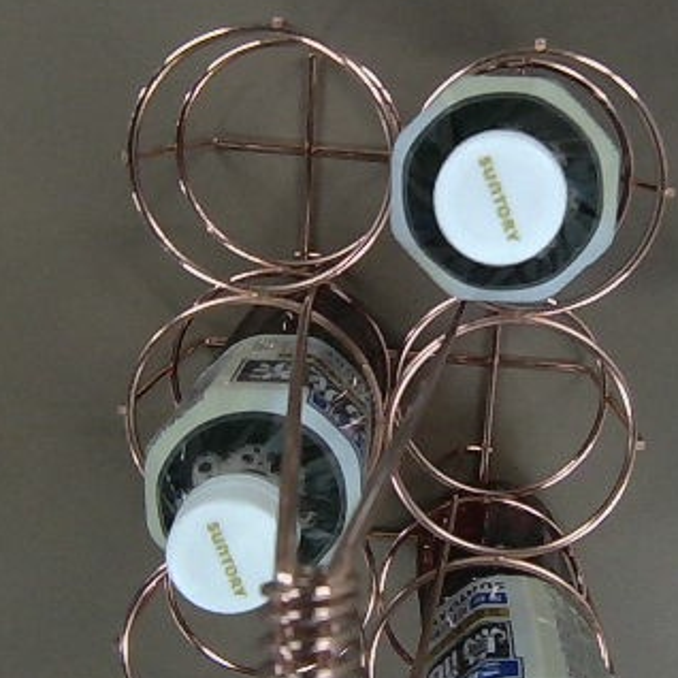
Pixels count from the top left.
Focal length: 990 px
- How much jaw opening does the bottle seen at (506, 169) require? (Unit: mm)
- About 66 millimeters, judging by the image.
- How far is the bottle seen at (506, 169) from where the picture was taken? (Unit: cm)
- It's roughly 28 centimeters from the lens.
